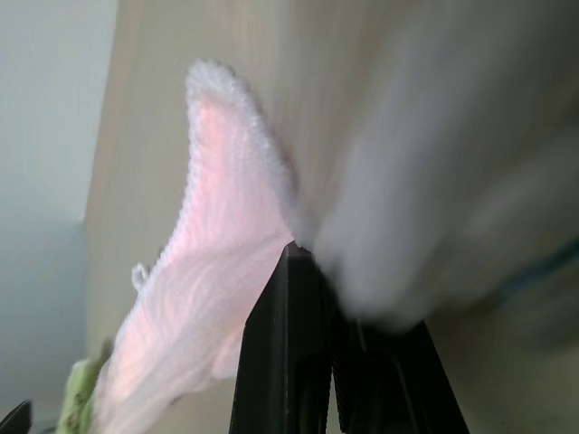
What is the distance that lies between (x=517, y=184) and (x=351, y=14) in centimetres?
7.7

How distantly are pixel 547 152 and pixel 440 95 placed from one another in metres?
0.028

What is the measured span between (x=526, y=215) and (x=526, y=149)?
1.5 cm

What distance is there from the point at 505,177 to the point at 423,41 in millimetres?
39

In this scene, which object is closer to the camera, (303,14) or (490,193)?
(490,193)

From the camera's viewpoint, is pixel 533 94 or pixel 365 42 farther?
pixel 365 42

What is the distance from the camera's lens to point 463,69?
0.283ft

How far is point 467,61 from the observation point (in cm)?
8.5

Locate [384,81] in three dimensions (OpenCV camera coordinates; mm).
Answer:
(28, -39, 104)

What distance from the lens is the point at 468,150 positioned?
86 millimetres

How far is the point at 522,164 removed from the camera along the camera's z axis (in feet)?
0.263

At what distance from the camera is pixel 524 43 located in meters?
0.076

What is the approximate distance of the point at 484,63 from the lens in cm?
8.3

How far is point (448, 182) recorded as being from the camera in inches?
3.45

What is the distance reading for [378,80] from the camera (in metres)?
0.106

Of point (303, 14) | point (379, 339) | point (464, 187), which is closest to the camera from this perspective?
point (379, 339)

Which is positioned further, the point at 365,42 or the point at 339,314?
the point at 365,42

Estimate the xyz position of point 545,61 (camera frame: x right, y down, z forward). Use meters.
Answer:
(0.054, -0.032, 0.075)

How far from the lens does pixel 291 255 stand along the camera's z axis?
0.073 metres

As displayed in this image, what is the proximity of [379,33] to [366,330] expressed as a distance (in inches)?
3.41

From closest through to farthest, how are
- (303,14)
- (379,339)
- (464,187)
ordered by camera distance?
(379,339)
(464,187)
(303,14)

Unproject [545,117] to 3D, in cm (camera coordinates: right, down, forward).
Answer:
(5.5, -2.1, 7.7)

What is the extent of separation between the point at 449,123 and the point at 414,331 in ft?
0.176
